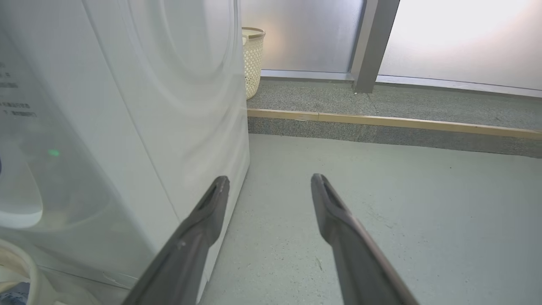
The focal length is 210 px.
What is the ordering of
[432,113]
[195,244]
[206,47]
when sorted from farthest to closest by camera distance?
1. [432,113]
2. [206,47]
3. [195,244]

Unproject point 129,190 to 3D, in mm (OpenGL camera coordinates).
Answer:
(-130, -37, -193)

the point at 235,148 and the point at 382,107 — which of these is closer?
the point at 235,148

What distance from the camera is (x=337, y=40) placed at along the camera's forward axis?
38.44 inches

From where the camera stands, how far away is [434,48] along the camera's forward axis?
36.44 inches

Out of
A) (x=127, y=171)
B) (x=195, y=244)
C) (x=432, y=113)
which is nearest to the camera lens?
(x=195, y=244)

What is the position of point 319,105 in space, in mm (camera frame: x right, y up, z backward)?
(215, 191, -881)

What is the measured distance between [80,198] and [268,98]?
0.813m

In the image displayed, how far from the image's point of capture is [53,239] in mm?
268

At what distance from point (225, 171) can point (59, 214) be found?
288mm

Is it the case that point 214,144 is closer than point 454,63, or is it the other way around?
point 214,144

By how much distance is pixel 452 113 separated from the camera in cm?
82.3

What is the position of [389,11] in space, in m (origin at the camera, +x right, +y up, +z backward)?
(0.459, 0.528, -0.771)

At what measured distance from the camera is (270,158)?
789 mm

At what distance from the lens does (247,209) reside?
0.603 metres

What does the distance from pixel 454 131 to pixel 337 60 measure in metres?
0.584

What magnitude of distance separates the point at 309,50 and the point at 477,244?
956 mm

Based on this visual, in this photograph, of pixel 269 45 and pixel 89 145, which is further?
pixel 269 45

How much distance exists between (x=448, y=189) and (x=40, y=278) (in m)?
0.993

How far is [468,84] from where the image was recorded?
0.984m

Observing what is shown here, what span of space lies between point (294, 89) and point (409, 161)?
575 mm

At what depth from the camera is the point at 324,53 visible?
101.8cm

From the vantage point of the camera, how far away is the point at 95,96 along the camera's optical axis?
0.148m
